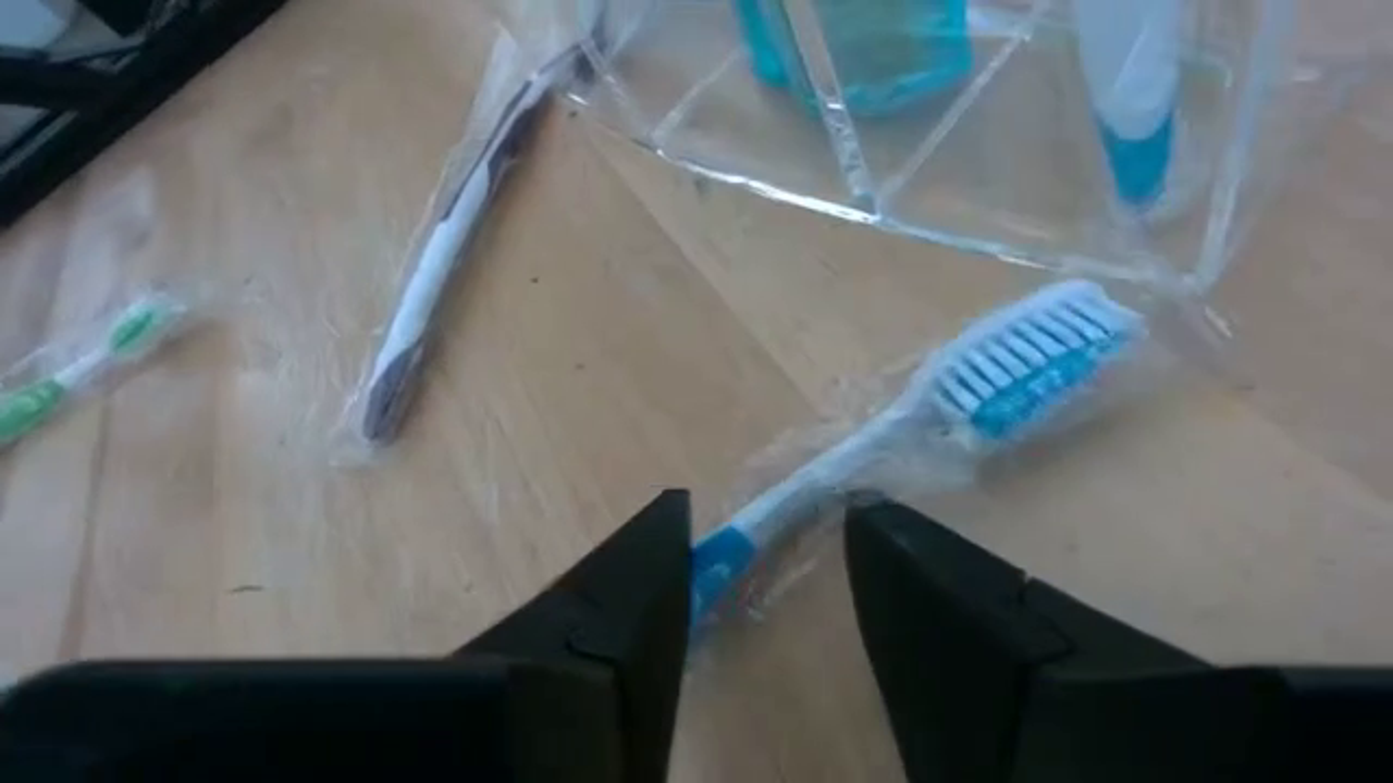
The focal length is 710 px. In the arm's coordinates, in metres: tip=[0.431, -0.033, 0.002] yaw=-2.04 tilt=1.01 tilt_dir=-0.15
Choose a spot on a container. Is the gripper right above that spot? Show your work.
Container: pixel (982, 131)
Spot straight below the gripper: (769, 517)
Offset right in the image ≈ 0.047 m
Offset up in the image ≈ 0.072 m
Image right, in the arm's axes = (cos(yaw), sin(yaw)) = (cos(-2.04), sin(-2.04)) = (-0.452, -0.892)
Image up, in the arm's axes = (-sin(yaw), cos(yaw)) = (0.892, -0.452)
Move = offset right * image right + offset up * image up = 0.047 * (-0.452, -0.892) + 0.072 * (0.892, -0.452) = (0.043, -0.074) m
New position = tip + move = (0.431, -0.033) + (0.043, -0.074) = (0.474, -0.107) m
Distance to move = sqrt(0.043^2 + (-0.074)^2) = 0.086 m
Lined up (within 0.02 m)? 0.086 >= 0.02, so no
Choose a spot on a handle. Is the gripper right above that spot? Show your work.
Handle: pixel (730, 560)
Spot straight below the gripper: (769, 517)
Offset right in the image ≈ -0.006 m
Offset up in the image ≈ -0.006 m
Image right, in the arm's axes = (cos(yaw), sin(yaw)) = (cos(-2.04), sin(-2.04)) = (-0.452, -0.892)
Image up, in the arm's axes = (-sin(yaw), cos(yaw)) = (0.892, -0.452)
Move = offset right * image right + offset up * image up = -0.006 * (-0.452, -0.892) + (-0.006) * (0.892, -0.452) = (-0.003, 0.008) m
New position = tip + move = (0.431, -0.033) + (-0.003, 0.008) = (0.428, -0.025) m
Distance to move = sqrt((-0.003)^2 + 0.008^2) = 0.009 m
Lined up (within 0.02 m)? 0.009 < 0.02, so yes
